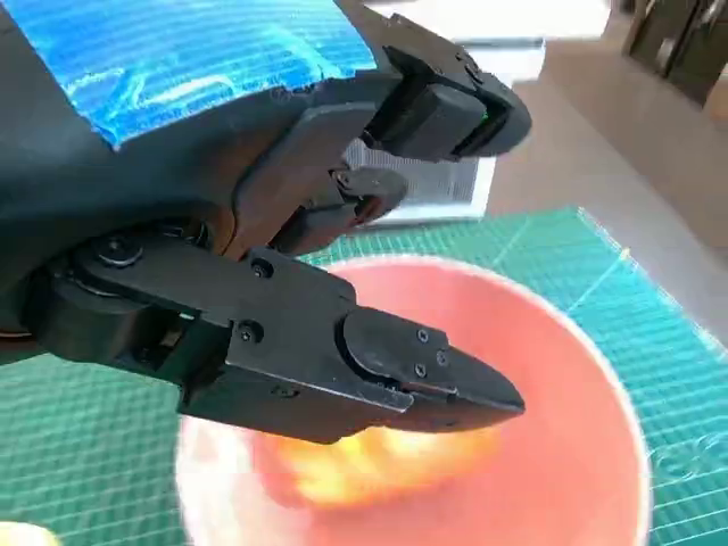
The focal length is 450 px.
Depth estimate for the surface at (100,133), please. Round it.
0.05 meters
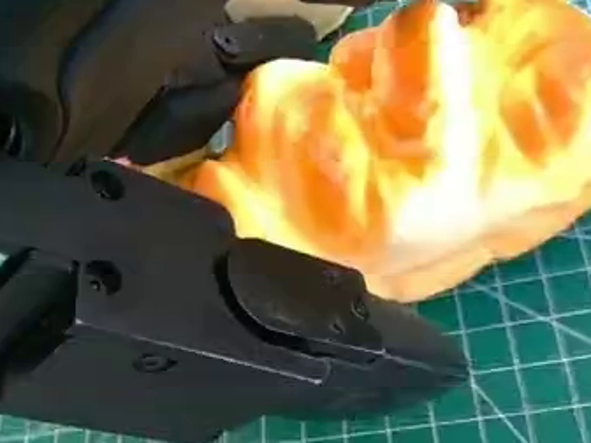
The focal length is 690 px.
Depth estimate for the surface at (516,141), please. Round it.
0.13 meters
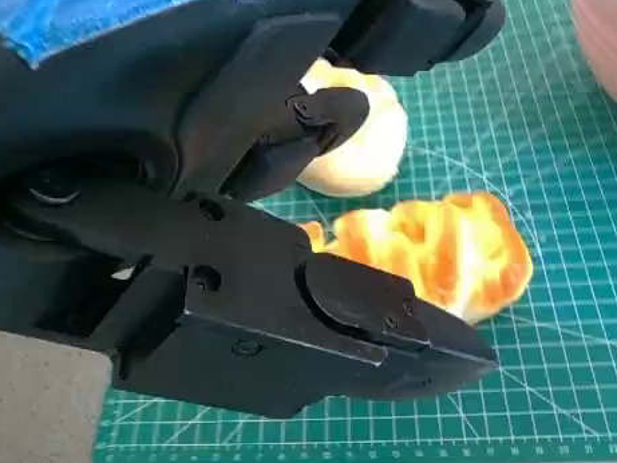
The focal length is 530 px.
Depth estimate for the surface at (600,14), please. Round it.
0.22 meters
